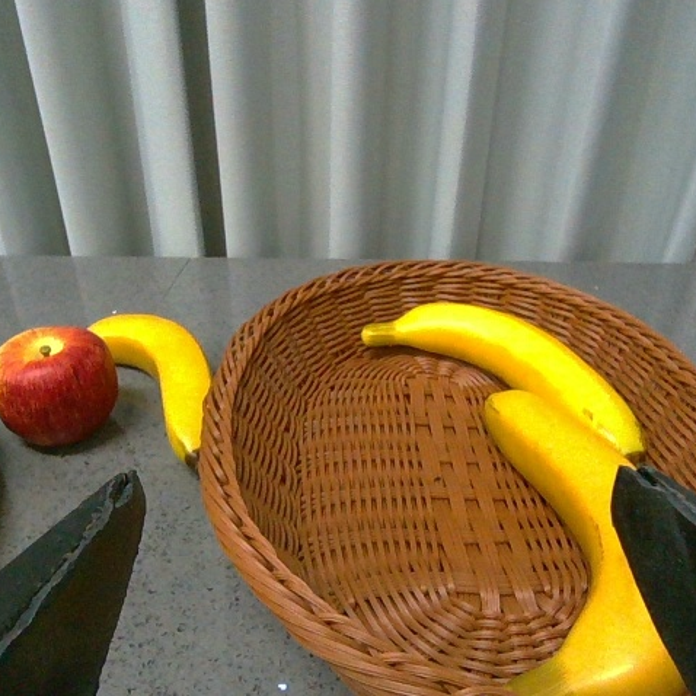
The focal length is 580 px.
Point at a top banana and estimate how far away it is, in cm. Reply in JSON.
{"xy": [503, 342], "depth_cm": 38.0}
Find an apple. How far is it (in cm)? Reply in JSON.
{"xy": [53, 374], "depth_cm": 33.0}
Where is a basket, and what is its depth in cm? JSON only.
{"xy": [366, 505], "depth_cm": 30.0}
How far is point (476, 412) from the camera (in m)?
0.369
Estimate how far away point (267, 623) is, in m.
0.252
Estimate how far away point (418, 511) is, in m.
0.296
